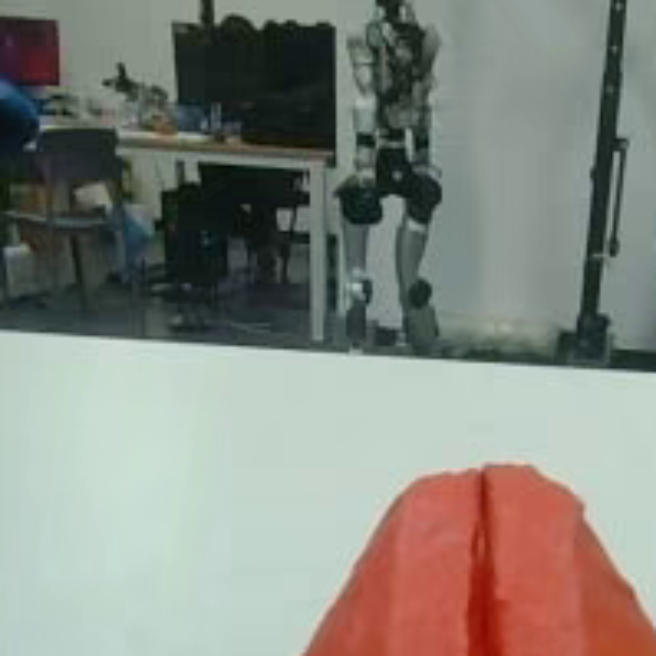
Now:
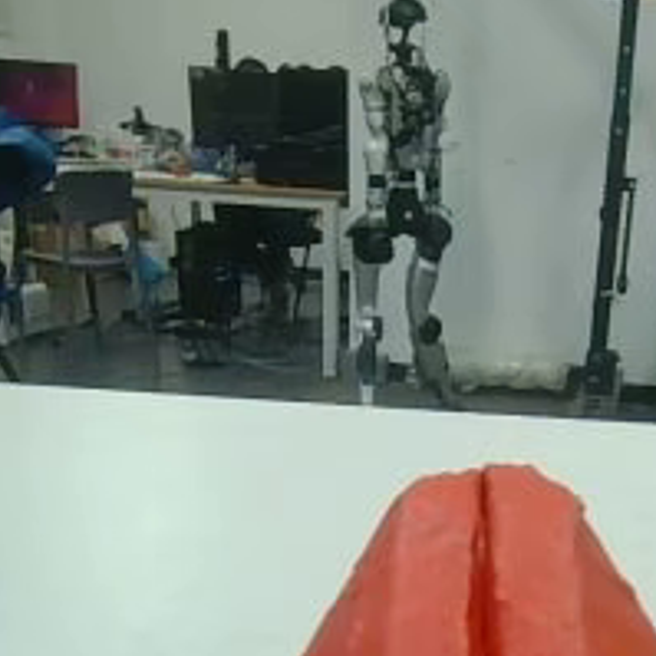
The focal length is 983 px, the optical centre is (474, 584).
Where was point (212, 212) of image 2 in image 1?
[197, 173]
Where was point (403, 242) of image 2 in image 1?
[392, 203]
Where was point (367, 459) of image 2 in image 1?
[363, 405]
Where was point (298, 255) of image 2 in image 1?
[284, 218]
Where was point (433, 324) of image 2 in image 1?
[423, 288]
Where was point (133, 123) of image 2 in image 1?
[116, 81]
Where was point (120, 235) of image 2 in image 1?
[104, 197]
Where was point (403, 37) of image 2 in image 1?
out of view
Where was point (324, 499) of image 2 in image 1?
[322, 442]
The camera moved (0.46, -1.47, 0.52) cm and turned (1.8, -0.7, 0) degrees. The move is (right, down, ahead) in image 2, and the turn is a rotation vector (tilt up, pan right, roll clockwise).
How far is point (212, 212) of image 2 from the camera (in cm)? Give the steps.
Match in image 1: (197, 173)
Lens distortion: small
Without the rotation = (197, 173) rotated by (-1.8, 0.7, 0) degrees = (213, 210)
Parallax in y = 210 - 212 = -2 px, too small to triangulate
Estimated depth: about 352.3 cm
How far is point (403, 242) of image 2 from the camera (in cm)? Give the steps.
Match in image 1: (392, 203)
Lens distortion: small
Without the rotation = (392, 203) rotated by (-1.8, 0.7, 0) degrees = (405, 238)
Parallax in y = 238 - 242 = -4 px, too small to triangulate
Estimated depth: about 306.9 cm
